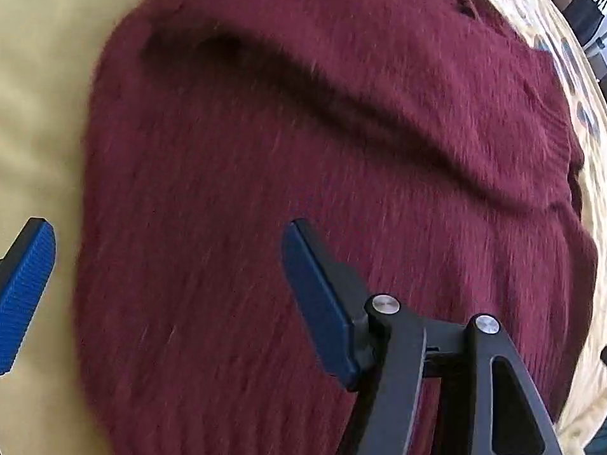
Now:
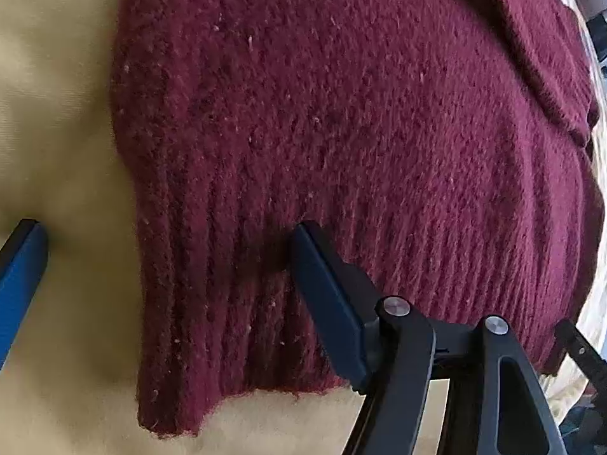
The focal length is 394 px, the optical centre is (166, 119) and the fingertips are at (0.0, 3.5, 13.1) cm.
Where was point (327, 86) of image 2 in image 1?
[243, 340]
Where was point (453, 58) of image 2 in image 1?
[382, 250]
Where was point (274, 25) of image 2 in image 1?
[190, 315]
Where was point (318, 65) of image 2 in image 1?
[232, 329]
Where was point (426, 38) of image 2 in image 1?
[349, 249]
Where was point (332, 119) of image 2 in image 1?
[251, 359]
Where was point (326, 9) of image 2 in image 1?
[237, 281]
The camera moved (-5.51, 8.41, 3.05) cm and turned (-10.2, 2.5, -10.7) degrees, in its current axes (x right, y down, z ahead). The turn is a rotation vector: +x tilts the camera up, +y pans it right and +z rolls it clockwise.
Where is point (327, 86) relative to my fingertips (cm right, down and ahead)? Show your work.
In image 1: (243, 340)
Lens distortion: too large to triangulate
Estimated depth ≈ 13.7 cm
Right of the camera ≈ 6.0 cm
Down from the camera ≈ -1.2 cm
Offset = (right, down, depth) − fingertips = (6.0, -1.2, 13.7) − (0.0, 3.5, 13.1) = (6.0, -4.7, 0.6) cm
Between the fingers? no
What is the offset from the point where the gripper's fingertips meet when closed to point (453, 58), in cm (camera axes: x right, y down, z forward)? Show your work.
In image 1: (382, 250)
Lens distortion: too large to triangulate
Estimated depth ≈ 16.2 cm
Right of the camera ≈ 14.9 cm
Down from the camera ≈ -3.2 cm
Offset = (right, down, depth) − fingertips = (14.9, -3.2, 16.2) − (0.0, 3.5, 13.1) = (14.9, -6.7, 3.1) cm
Between the fingers? no
